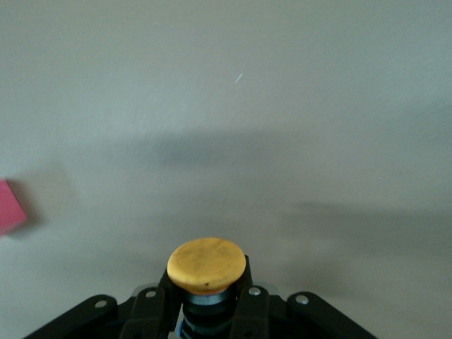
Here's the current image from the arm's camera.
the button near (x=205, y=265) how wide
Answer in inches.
1.5 inches.
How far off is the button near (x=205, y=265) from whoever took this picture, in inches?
5.2 inches.
